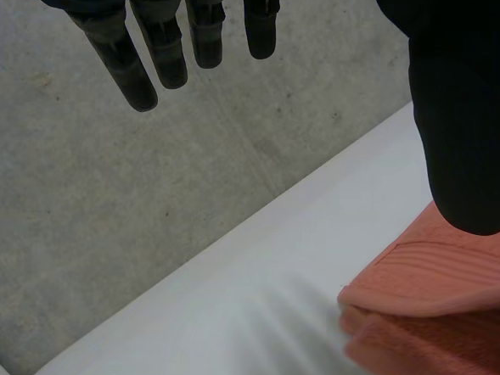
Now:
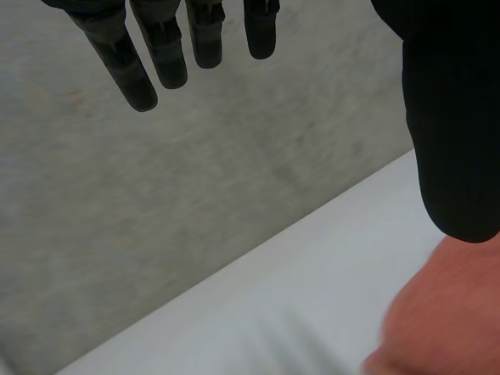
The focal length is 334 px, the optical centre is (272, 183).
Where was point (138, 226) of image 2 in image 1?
[120, 209]
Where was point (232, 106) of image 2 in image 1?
[206, 81]
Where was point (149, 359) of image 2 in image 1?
[140, 336]
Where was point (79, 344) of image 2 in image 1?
[70, 332]
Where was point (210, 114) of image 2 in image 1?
[185, 90]
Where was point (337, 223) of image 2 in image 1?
[320, 190]
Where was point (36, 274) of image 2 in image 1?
[19, 265]
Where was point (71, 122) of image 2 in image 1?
[40, 106]
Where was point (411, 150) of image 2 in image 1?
[391, 115]
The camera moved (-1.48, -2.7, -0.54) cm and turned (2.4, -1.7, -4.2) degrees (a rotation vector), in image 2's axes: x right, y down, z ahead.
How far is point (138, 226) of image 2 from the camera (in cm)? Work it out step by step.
Match in image 1: (120, 209)
Lens distortion: small
With the camera's turn undone = (120, 209) rotated by (-2.4, 1.7, 4.2) degrees = (129, 212)
Disparity in y = 212 - 226 = -14 px
Pixels from centre = 212 - 183 = 29 px
Depth = (focal length · move down - pixels from centre · move ahead) / disparity = (334 · (-2.7) - 29 · (-0.54)) / (-14) = (-901.8 - (-15.66)) / (-14) = -886.14 / (-14) = 63.3 cm
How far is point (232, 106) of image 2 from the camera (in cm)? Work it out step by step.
Match in image 1: (206, 81)
Lens distortion: small
With the camera's turn undone = (206, 81) rotated by (-2.4, 1.7, 4.2) degrees = (224, 92)
Disparity in y = 92 - 106 = -14 px
Pixels from centre = 92 - 183 = -91 px
Depth = (focal length · move down - pixels from centre · move ahead) / disparity = (334 · (-2.7) - (-91) · (-0.54)) / (-14) = (-901.8 - 49.14) / (-14) = -950.94 / (-14) = 67.9 cm
